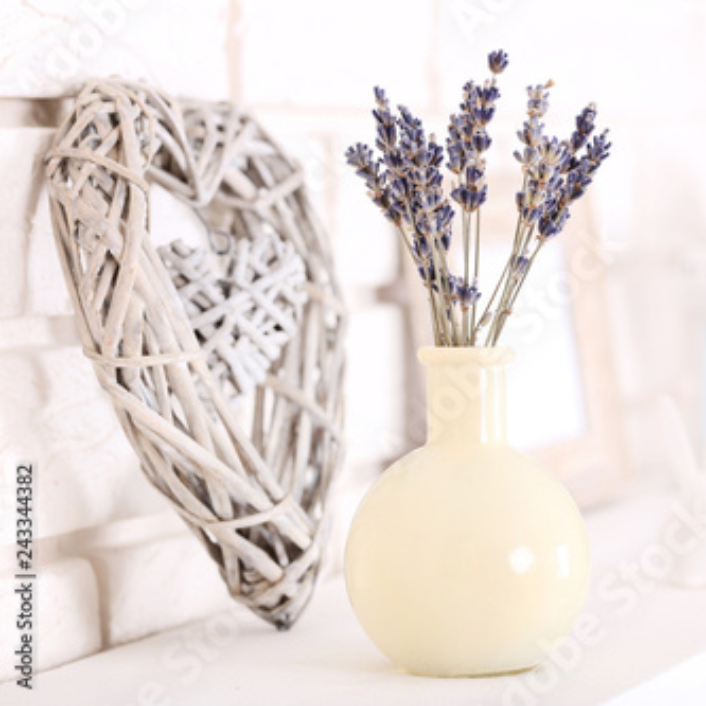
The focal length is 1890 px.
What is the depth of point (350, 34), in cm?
94.0
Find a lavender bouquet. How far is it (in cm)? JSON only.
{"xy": [467, 189], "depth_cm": 73.4}
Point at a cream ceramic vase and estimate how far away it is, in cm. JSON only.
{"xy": [465, 535], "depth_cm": 73.4}
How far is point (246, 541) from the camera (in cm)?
78.5
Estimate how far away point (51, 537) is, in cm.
79.5
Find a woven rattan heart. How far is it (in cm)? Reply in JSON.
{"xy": [166, 353], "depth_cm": 75.3}
